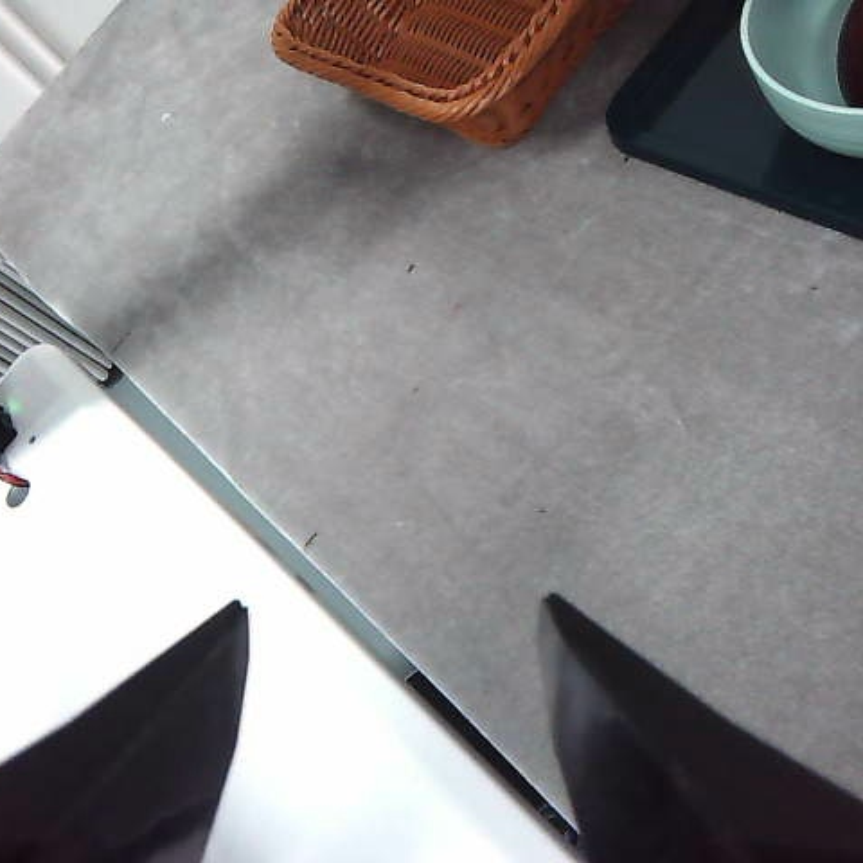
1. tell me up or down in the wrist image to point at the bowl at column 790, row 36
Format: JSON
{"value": "up"}
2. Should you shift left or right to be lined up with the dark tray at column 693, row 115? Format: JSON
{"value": "right"}
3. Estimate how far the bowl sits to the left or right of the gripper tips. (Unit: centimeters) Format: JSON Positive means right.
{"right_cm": 17.5}
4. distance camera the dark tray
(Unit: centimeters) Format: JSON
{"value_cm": 39.6}
